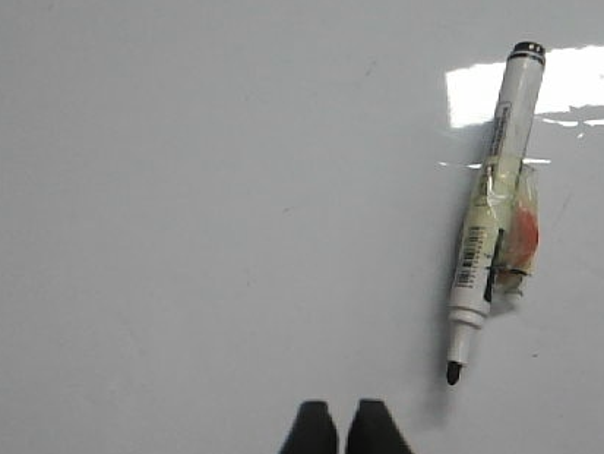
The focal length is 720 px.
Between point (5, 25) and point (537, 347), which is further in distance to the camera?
point (5, 25)

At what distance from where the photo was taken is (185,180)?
0.31 meters

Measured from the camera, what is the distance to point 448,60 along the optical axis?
0.32 meters

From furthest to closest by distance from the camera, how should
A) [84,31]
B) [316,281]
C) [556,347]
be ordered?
[84,31], [316,281], [556,347]

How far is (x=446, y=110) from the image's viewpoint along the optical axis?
0.31m

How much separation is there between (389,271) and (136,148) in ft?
0.41

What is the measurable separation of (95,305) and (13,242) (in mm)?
47

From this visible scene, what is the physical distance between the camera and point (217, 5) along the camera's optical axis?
1.122 feet

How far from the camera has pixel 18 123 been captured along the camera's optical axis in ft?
1.09

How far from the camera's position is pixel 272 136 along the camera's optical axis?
0.31 meters

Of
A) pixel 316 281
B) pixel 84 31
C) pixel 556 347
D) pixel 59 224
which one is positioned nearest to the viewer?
pixel 556 347

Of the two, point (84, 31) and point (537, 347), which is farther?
point (84, 31)

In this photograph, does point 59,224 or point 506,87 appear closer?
point 506,87

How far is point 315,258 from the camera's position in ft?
0.96

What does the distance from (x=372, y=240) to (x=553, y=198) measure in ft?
0.25

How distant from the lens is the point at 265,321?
0.936ft

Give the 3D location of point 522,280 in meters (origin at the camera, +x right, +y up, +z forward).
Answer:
(0.085, -0.020, 0.272)

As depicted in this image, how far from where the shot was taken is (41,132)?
1.078 ft

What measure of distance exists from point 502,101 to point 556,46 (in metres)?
0.05

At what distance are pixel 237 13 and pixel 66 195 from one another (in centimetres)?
11.3

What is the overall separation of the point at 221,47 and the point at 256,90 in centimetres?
2.8

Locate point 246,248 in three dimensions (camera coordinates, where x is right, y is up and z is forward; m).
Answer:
(-0.023, -0.009, 0.298)

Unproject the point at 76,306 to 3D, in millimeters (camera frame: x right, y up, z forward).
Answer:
(-91, -32, 297)
